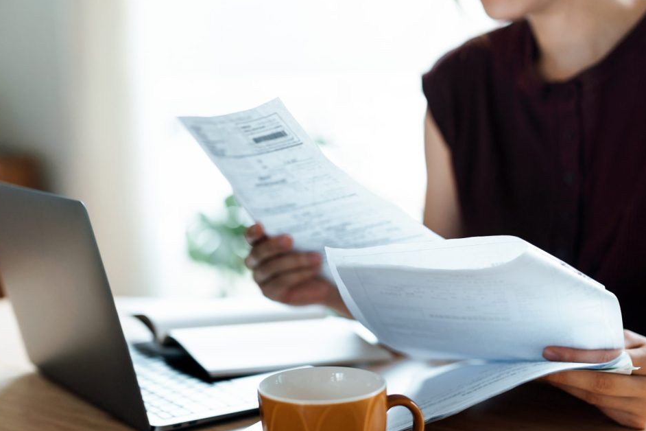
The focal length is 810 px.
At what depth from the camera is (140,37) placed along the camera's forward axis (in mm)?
2799

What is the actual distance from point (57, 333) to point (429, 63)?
6.08ft

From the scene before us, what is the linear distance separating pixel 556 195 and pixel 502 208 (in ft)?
0.30

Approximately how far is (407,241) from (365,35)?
1.77 metres

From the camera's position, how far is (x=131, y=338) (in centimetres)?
105

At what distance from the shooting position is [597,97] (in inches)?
44.9

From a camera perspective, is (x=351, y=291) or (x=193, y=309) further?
(x=193, y=309)

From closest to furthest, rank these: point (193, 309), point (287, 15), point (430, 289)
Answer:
point (430, 289)
point (193, 309)
point (287, 15)

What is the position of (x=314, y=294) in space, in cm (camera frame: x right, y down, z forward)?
(-1, 11, 109)

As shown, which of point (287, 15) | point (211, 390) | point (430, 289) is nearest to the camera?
point (430, 289)

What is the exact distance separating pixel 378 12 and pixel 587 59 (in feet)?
4.60

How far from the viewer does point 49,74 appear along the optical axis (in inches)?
122

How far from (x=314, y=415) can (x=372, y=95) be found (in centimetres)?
214

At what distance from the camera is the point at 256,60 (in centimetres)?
270

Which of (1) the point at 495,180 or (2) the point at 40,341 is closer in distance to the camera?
(2) the point at 40,341

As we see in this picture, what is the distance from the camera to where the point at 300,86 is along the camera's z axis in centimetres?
271

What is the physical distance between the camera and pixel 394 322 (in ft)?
2.63

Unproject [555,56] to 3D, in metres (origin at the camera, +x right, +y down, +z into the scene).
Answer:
(0.34, -0.23, 1.21)

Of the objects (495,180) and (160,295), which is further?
(160,295)

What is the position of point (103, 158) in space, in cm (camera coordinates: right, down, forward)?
(-79, -20, 290)

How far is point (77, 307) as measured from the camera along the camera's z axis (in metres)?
0.77

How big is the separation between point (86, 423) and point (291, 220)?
327mm

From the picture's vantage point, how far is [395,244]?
682mm
